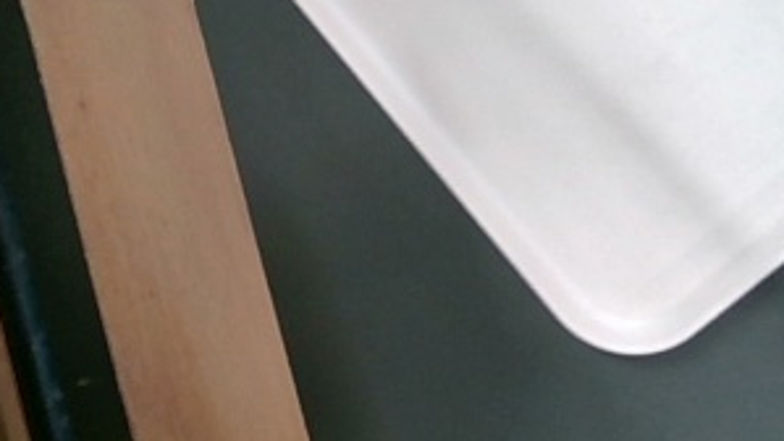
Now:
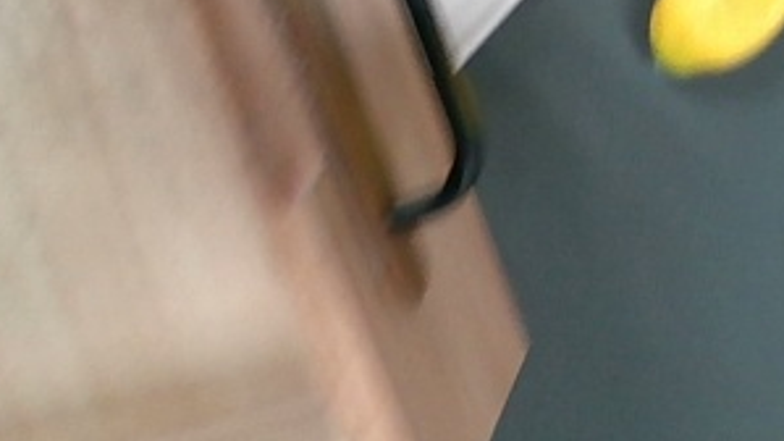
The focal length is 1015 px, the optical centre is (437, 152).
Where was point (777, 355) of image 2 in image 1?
out of view
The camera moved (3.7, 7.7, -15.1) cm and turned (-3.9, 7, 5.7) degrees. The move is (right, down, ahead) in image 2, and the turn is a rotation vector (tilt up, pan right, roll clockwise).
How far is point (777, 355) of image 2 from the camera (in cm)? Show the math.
Match in image 1: out of view, so can't triangulate
Depth by eye ≈ 51.4 cm
